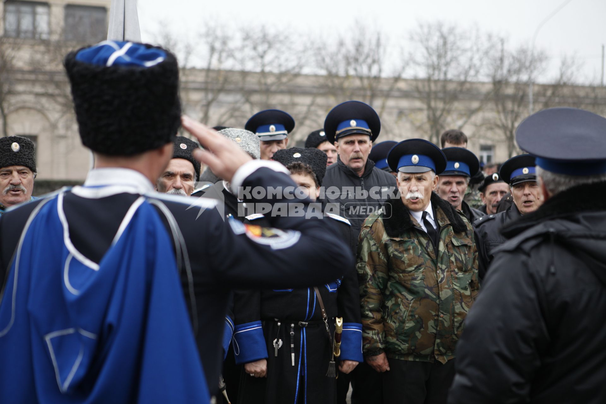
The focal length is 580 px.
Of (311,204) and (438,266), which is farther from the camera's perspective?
(438,266)

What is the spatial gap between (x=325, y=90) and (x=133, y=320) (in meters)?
27.0

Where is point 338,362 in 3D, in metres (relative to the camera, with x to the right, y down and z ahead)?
(0.26, 1.18, 4.32)

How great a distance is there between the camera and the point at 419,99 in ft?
93.7

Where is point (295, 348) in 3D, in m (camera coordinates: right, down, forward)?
(-0.05, 1.00, 3.98)

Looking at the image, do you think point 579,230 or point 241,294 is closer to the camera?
point 579,230

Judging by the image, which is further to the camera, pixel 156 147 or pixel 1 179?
pixel 1 179

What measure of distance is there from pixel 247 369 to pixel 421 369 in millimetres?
1244

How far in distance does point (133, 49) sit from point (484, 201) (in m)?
6.19

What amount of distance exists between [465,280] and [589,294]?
92.9 inches

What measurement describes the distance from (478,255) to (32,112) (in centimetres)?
2676

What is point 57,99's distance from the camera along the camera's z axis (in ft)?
81.6

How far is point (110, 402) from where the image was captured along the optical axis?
1497 millimetres

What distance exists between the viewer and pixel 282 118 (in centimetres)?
698

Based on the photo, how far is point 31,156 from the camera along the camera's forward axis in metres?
4.84

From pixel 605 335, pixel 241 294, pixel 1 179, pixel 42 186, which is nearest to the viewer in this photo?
pixel 605 335

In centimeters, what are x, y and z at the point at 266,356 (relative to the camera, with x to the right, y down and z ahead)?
(-24, 103, 391)

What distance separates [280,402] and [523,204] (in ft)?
9.33

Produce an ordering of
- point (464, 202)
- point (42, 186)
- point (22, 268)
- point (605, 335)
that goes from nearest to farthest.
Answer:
point (22, 268), point (605, 335), point (464, 202), point (42, 186)

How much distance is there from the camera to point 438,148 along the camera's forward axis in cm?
468

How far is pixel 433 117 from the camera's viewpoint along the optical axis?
28000 mm

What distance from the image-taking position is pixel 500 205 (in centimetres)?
638

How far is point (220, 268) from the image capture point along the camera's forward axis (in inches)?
65.2
